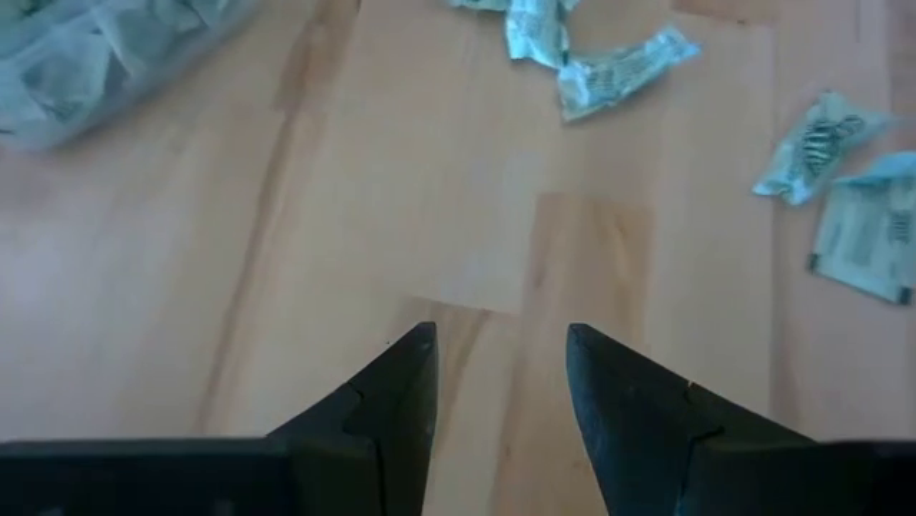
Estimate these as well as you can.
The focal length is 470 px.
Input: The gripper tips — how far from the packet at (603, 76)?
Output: 12.2 centimeters.
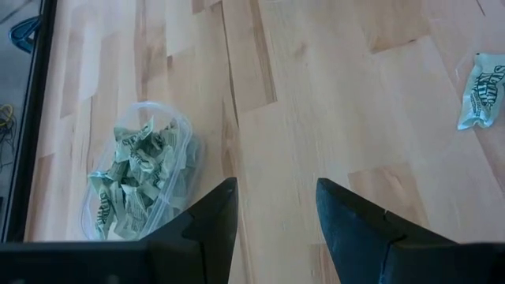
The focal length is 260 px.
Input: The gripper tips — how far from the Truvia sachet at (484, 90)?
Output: 16.2 centimeters.
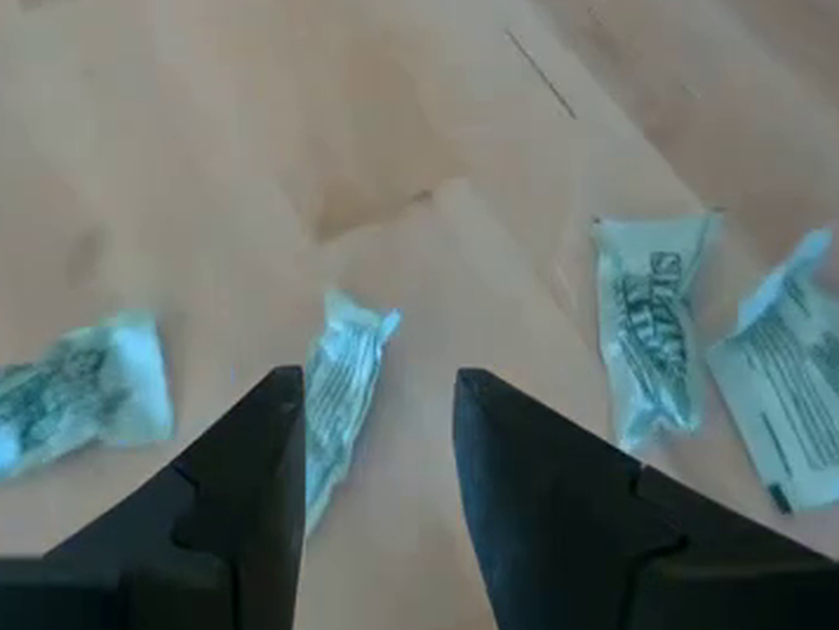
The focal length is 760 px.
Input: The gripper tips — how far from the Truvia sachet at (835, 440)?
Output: 11.4 centimeters.
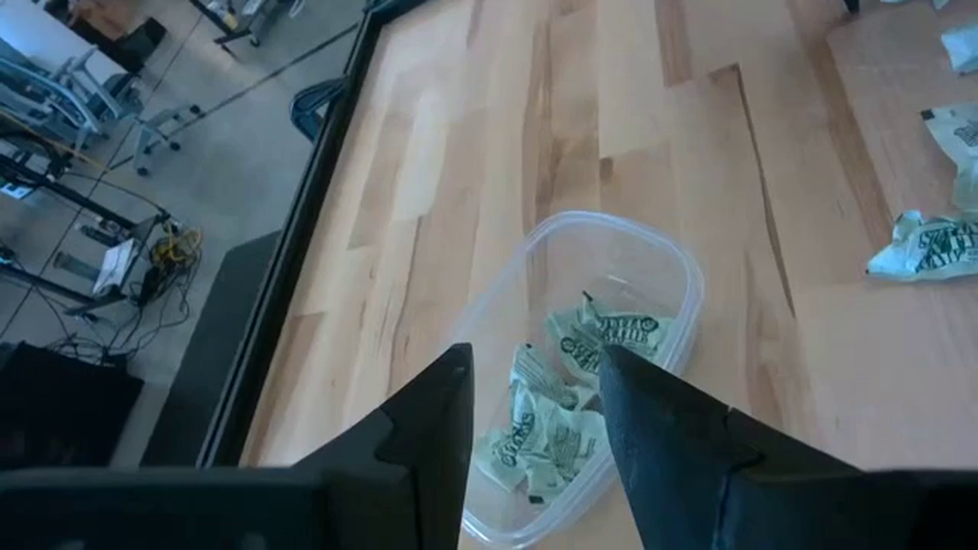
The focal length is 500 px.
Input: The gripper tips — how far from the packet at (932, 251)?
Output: 18.2 centimeters.
